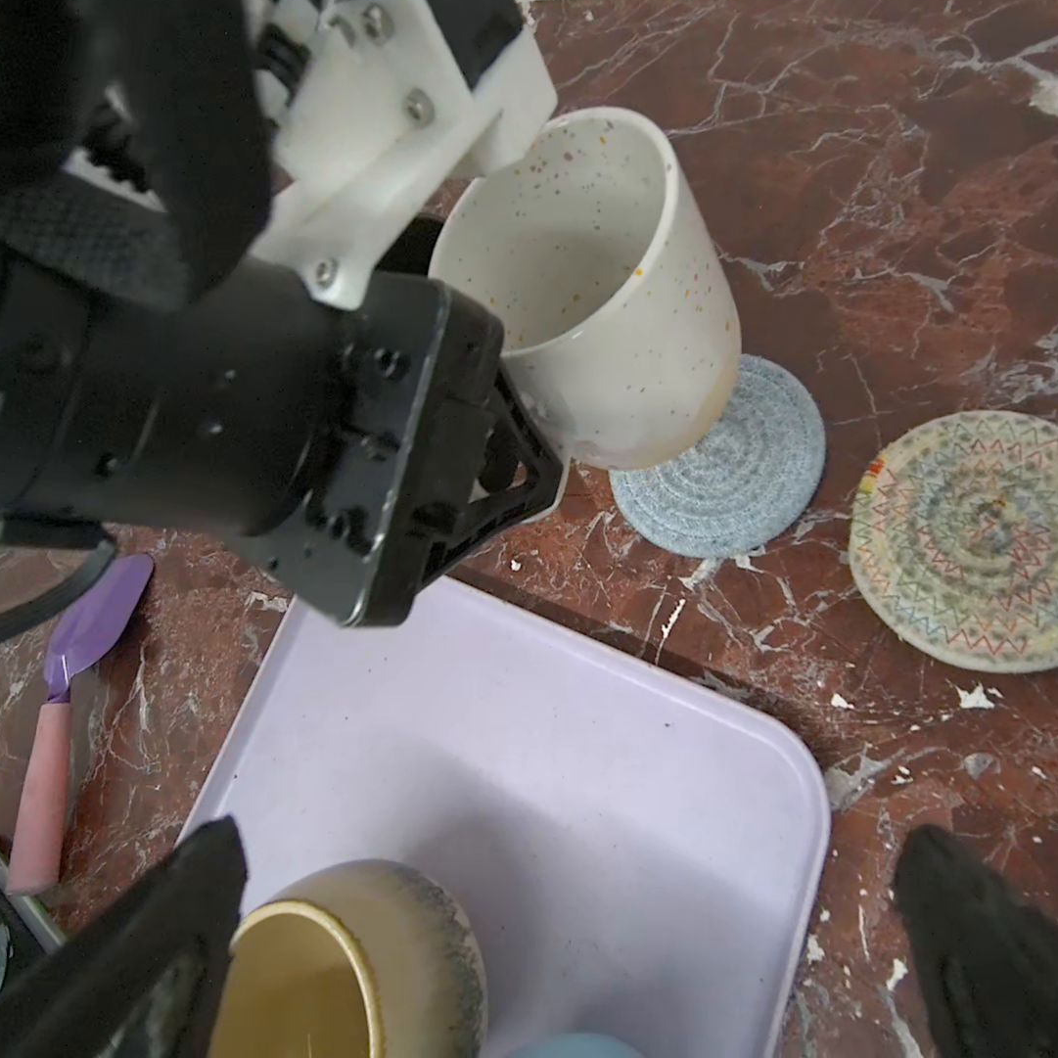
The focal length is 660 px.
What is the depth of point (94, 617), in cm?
45.4
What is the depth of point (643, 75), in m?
0.47
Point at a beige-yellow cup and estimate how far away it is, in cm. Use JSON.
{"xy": [365, 990], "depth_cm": 22.2}
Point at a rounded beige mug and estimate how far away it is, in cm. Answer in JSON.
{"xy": [646, 342], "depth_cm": 19.4}
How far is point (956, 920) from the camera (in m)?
0.08
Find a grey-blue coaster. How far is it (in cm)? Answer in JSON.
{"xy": [731, 492], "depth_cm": 32.6}
